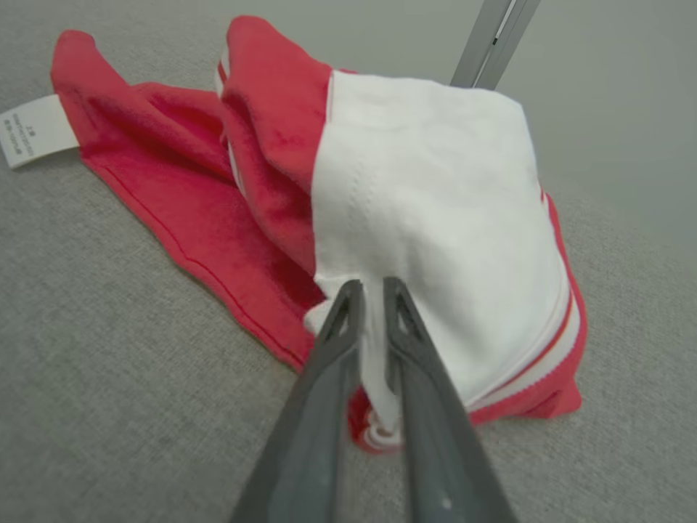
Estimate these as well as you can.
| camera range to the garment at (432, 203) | 10 centimeters |
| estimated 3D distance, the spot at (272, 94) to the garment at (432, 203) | 7 centimeters |
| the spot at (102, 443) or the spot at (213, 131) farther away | the spot at (213, 131) |
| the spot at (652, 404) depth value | 15 centimeters |
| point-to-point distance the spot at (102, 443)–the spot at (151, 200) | 10 centimeters |
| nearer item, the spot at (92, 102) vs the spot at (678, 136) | the spot at (92, 102) |
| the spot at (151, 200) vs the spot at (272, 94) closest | the spot at (272, 94) |
